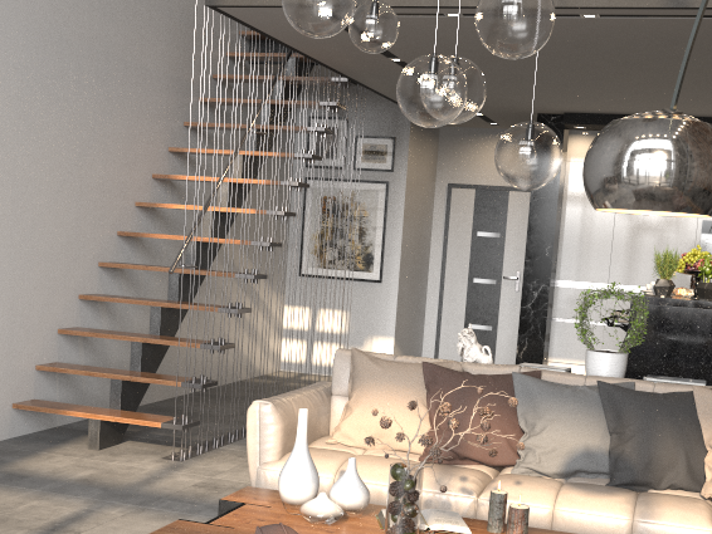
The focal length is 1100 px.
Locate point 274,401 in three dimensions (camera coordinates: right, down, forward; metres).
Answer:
(-0.38, 0.63, 5.09)

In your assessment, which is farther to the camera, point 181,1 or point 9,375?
point 181,1

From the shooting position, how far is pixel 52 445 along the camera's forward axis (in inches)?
264

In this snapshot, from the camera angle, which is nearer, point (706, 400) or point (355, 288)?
point (706, 400)

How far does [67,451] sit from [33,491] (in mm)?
1036

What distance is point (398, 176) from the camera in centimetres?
1086

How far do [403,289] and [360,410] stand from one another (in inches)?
227

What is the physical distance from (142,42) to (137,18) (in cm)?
17

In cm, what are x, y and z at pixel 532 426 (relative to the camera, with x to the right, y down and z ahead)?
(82, 74, 506)

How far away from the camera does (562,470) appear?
4.92 m

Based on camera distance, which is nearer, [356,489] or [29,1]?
[356,489]

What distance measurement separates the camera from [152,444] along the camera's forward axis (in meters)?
6.96

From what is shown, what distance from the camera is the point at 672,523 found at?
4.40 metres

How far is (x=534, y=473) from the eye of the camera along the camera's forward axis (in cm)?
496

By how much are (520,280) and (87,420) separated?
5488 millimetres

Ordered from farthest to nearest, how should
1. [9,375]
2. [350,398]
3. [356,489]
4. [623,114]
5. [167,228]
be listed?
[623,114]
[167,228]
[9,375]
[350,398]
[356,489]

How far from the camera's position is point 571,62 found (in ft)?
24.4

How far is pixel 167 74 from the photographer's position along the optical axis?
8542 millimetres

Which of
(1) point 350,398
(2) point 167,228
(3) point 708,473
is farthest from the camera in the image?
(2) point 167,228

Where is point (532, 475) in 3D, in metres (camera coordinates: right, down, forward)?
(0.81, 0.95, 4.95)

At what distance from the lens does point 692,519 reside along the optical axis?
14.4ft

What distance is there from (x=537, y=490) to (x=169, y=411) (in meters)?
4.23

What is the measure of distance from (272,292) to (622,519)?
22.1 feet
